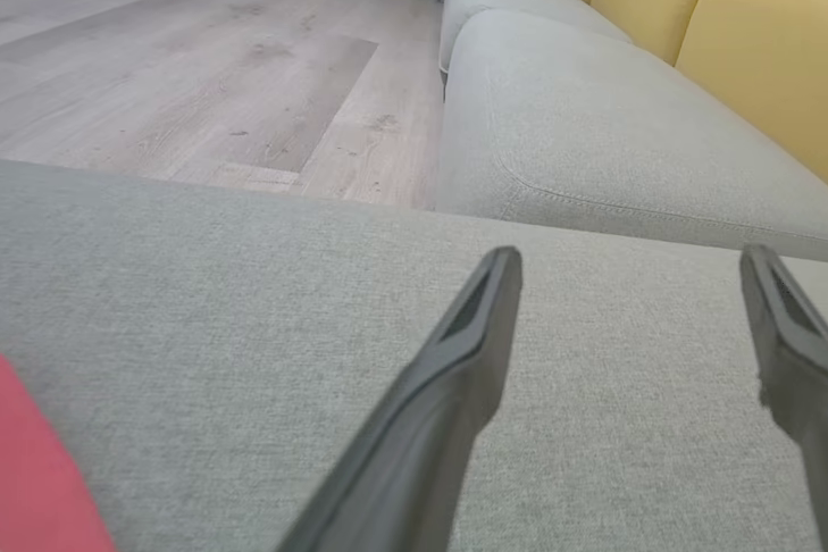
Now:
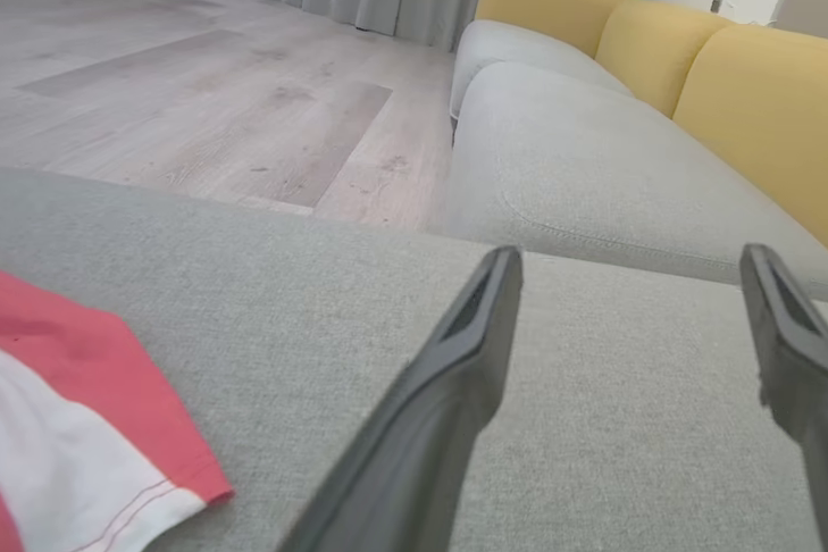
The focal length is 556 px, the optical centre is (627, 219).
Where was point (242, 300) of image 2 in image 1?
[176, 315]
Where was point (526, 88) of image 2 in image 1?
[519, 36]
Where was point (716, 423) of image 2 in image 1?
[770, 440]
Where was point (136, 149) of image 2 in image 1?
[105, 116]
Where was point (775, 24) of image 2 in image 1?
out of view
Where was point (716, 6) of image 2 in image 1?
out of view
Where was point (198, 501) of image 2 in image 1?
out of view
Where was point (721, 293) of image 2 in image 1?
hidden
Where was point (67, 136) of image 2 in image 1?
[30, 106]
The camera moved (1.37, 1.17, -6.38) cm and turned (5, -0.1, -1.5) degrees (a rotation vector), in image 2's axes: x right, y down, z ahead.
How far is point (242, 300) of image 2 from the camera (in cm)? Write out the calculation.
Match in image 1: (176, 315)
Lens distortion: too large to triangulate
Estimated depth ≈ 27.9 cm
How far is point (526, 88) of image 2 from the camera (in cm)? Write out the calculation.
Match in image 1: (519, 36)
Lens distortion: small
Without the rotation = (519, 36) rotated by (-5, 0.1, 1.5) degrees = (527, 86)
Shift in y = 86 - 88 = -2 px, too small to triangulate
Estimated depth ≈ 118.9 cm
